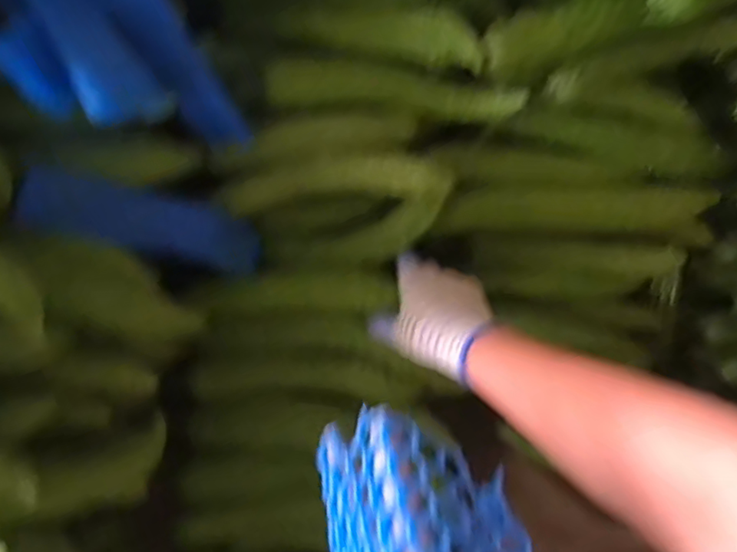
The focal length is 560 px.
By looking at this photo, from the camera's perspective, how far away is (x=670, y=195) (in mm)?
614

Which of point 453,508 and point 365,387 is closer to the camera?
point 453,508

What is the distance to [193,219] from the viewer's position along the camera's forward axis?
527 mm

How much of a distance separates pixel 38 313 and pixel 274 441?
290 mm

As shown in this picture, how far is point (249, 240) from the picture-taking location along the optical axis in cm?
56.4

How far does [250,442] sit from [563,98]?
0.474 metres

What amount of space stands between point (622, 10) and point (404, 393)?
16.33 inches

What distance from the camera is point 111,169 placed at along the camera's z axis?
474 millimetres

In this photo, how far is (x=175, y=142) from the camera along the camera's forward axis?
50.9cm

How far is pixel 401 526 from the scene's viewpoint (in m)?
0.264

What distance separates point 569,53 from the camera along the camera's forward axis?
537 millimetres

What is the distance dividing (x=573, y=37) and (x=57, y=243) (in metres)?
0.485

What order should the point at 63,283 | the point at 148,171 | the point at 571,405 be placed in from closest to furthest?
1. the point at 571,405
2. the point at 63,283
3. the point at 148,171

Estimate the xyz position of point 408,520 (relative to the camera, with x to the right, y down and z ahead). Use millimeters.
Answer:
(18, 114, 264)

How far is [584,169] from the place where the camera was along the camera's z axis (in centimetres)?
61.4

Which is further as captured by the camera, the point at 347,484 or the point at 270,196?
the point at 270,196

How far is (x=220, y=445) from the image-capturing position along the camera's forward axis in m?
0.597

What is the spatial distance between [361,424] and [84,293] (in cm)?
27.9

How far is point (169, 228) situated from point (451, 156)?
11.74 inches

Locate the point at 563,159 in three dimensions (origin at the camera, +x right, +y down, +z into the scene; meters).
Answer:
(0.204, -0.122, 0.613)

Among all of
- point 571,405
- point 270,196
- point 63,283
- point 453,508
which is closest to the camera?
point 453,508

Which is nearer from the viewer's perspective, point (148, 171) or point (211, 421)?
point (148, 171)

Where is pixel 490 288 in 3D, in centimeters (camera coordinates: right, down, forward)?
(13.5, 1.4, 64.3)
